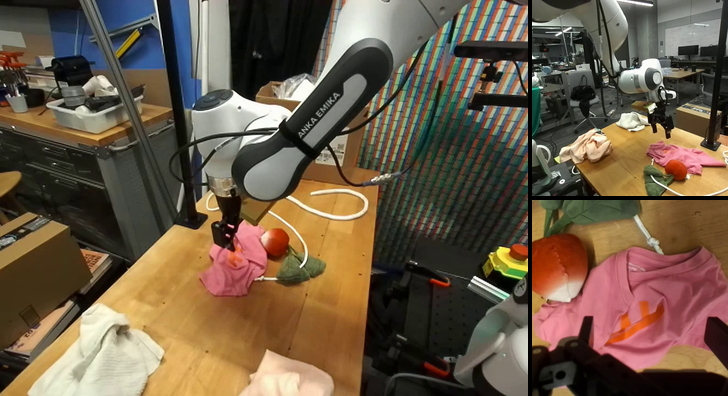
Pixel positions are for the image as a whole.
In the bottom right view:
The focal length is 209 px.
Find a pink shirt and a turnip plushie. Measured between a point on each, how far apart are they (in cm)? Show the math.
Pink shirt: pixel (604, 293), depth ≈ 25.5 cm
Turnip plushie: pixel (554, 265), depth ≈ 21.4 cm
Difference in the image plane ≈ 5.7 cm
Depth difference = 25.5 - 21.4 = 4.1 cm
Straight-line distance = √(difference in the image plane² + depth difference²) = √(5.7² + 4.1²) = 7.0 cm
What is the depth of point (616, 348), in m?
0.27
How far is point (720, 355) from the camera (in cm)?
13.8
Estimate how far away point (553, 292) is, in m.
0.23
